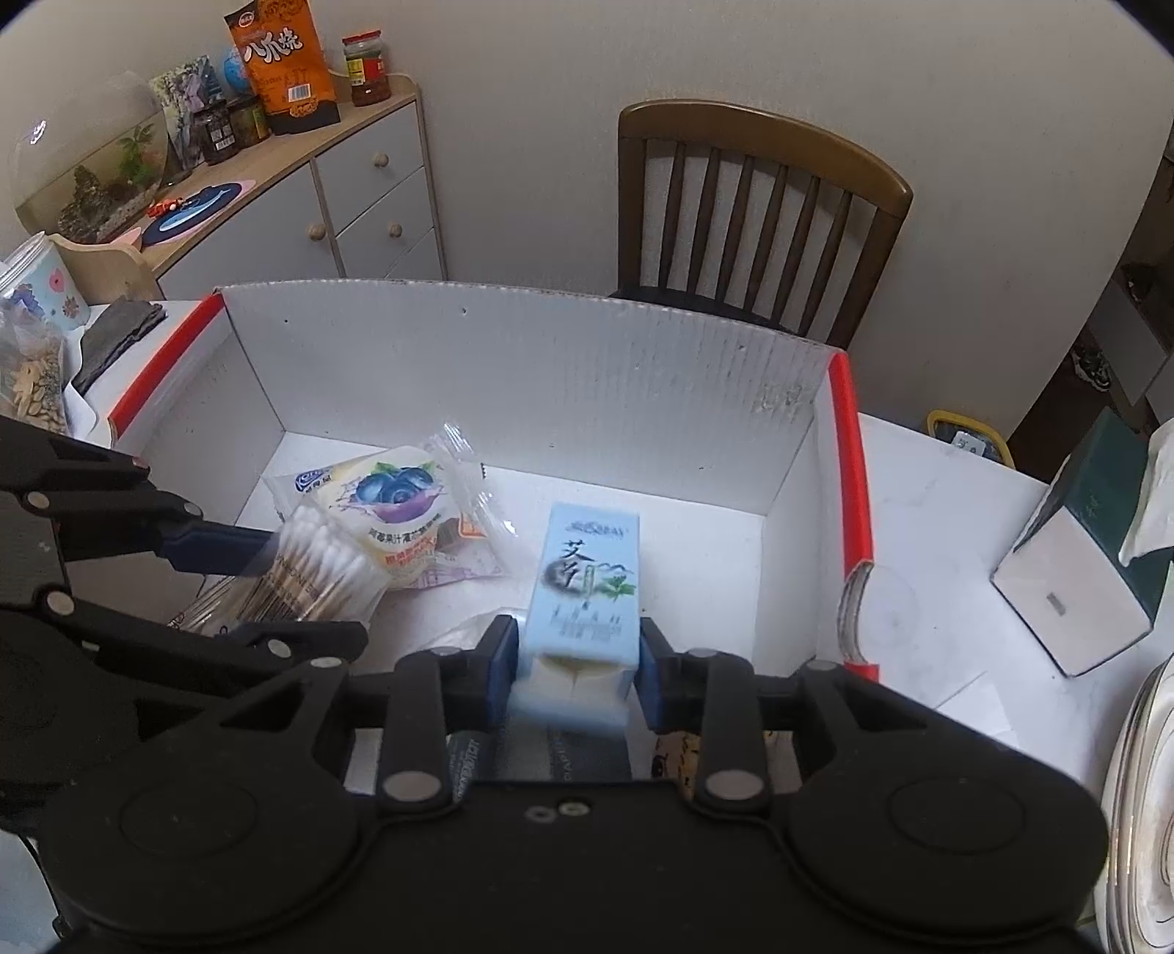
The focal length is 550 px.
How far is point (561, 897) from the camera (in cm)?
4.1
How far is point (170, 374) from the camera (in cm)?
18.8
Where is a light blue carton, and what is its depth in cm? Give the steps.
Pixel: (580, 634)
Edge pixels: (530, 608), (638, 626)
Apparent size = √((638 − 530)² + (626 − 608)²) = 109 px
Physical size ≈ 2.8 cm
Depth = focal length × physical size ÷ apparent size = 550 × 2.8 ÷ 109 = 14.1 cm
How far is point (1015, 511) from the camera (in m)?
0.265
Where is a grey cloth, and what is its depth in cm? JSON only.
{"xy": [124, 323], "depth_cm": 36.7}
